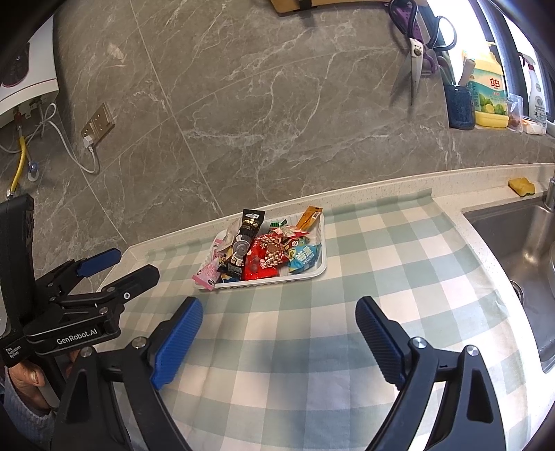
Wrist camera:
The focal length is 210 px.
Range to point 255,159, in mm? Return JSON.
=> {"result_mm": 443}
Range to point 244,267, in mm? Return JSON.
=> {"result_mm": 404}
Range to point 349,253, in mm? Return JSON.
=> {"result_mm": 383}
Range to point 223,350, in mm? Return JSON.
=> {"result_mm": 303}
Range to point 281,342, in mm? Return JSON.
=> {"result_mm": 289}
